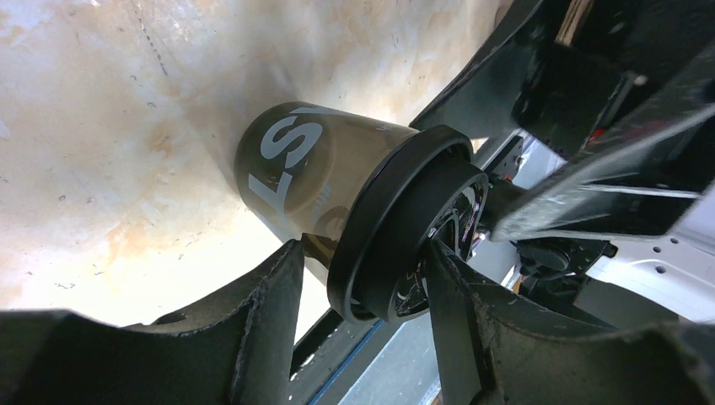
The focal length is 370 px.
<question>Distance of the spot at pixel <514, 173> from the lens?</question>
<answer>Roughly 51.6 centimeters</answer>
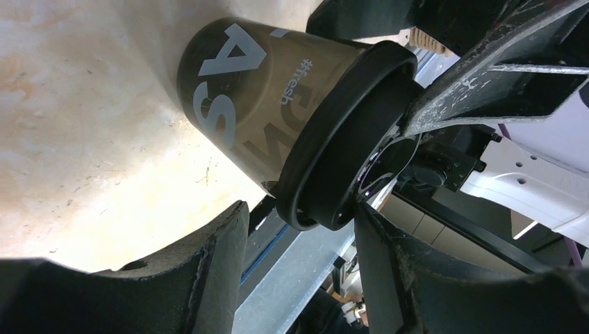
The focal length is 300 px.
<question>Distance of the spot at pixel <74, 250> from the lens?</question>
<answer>Roughly 15.9 centimeters</answer>
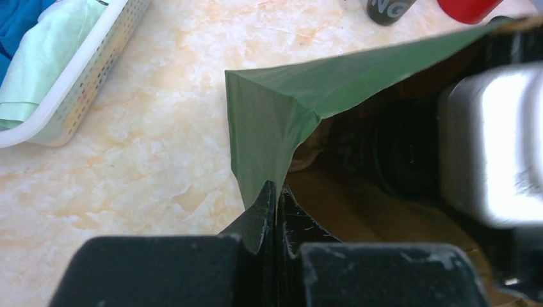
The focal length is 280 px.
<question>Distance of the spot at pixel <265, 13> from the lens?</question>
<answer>Roughly 45.6 centimeters</answer>
